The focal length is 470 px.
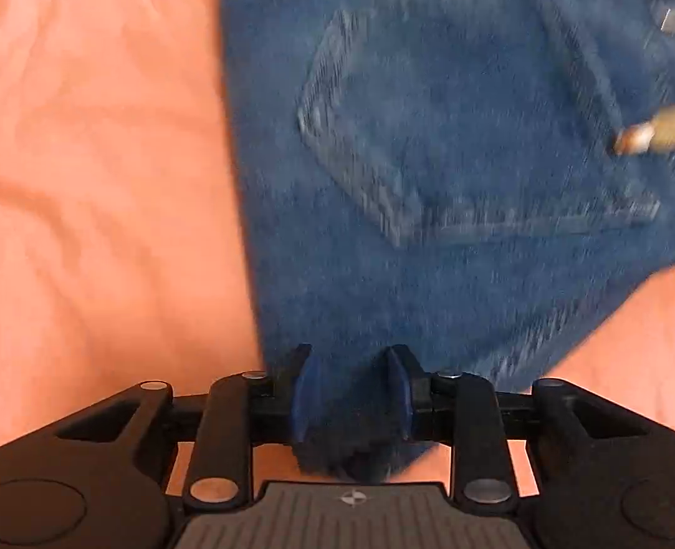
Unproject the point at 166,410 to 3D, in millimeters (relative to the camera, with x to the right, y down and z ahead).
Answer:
(-36, 29, 90)

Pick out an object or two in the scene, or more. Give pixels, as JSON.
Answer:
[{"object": "jeans", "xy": [463, 126]}]

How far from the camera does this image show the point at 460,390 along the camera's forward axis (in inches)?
3.84

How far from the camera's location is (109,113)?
236mm

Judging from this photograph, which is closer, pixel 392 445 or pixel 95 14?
pixel 392 445

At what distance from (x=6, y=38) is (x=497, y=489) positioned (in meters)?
0.397

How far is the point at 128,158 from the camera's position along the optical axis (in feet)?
0.748

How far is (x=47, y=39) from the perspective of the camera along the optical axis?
25.1 centimetres

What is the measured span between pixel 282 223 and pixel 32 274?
0.144 meters

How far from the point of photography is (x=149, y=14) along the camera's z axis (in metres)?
0.256

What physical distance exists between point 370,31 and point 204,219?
120 millimetres

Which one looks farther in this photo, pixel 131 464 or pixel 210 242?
pixel 210 242

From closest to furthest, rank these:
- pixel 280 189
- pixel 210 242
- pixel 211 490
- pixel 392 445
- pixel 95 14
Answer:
pixel 211 490 < pixel 392 445 < pixel 280 189 < pixel 210 242 < pixel 95 14

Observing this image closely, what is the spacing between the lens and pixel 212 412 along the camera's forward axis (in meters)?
0.087

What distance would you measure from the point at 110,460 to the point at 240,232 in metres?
0.162

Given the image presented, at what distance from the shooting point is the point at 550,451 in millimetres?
79

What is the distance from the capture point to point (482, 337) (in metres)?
0.165

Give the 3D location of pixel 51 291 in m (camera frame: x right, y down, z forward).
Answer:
(-0.148, 0.010, 0.206)
